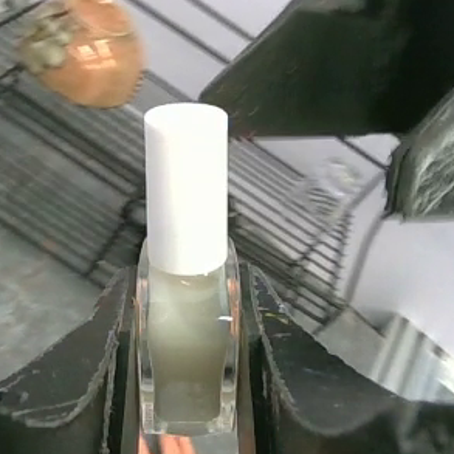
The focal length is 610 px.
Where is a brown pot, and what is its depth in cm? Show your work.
Pixel: (79, 45)
Edge pixels: (26, 34), (143, 62)
Size in the image = sqrt((143 - 26)^2 + (62 - 34)^2) = 120 px
Real size ≈ 11.6 cm
Depth = focal length * real size / size in the image = 610 * 11.6 / 120 = 59.0 cm
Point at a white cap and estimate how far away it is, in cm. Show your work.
Pixel: (186, 143)
Edge pixels: (185, 103), (185, 275)
Size in the image = 275 - 103 = 172 px
Real size ≈ 3.3 cm
Depth = focal length * real size / size in the image = 610 * 3.3 / 172 = 11.7 cm
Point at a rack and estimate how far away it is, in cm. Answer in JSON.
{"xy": [53, 166], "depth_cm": 71.9}
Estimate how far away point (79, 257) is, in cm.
65.1
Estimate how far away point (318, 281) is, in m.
0.798
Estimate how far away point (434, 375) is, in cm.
80.2
